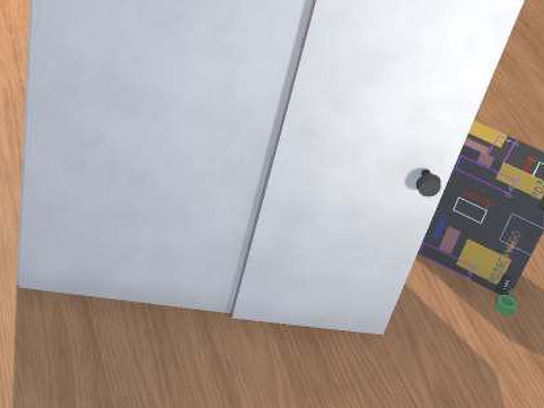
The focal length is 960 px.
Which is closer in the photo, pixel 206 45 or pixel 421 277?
pixel 206 45

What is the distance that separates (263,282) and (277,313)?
61 millimetres

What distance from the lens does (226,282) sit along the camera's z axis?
1201mm

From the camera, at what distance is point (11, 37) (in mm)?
1599

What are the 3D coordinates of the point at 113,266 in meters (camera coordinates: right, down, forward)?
(-0.195, 0.077, 1.177)

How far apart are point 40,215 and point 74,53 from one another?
232 mm

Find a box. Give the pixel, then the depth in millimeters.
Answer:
[494,208], 1299 millimeters

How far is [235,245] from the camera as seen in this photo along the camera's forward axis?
1.159 m

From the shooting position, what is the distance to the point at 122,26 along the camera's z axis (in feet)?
3.132

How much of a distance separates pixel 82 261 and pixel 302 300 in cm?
27.9

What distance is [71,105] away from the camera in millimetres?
1017

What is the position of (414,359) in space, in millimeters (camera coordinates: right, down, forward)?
(183, 200, 1245)

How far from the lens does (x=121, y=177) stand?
108.3 centimetres

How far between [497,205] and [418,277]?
0.155 metres

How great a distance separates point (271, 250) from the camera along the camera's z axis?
3.780ft

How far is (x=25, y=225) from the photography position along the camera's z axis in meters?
1.129
